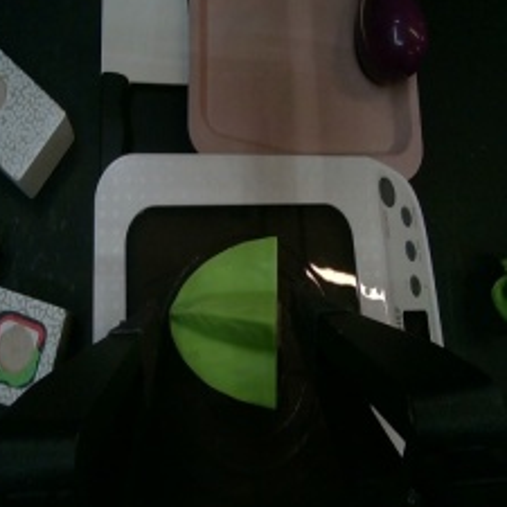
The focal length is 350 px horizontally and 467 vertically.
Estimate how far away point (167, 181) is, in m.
0.164
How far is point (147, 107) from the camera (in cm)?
20.0
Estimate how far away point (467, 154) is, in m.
0.229
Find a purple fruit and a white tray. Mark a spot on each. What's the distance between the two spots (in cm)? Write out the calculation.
Purple fruit: at (393, 21), depth ≈ 19.7 cm
White tray: at (138, 190), depth ≈ 16.2 cm
Gap across the image ≈ 15.5 cm
Depth gap = 19.7 - 16.2 = 3.5 cm
Straight-line distance = √(gap across the image² + depth gap²) = √(15.5² + 3.5²) = 15.9 cm
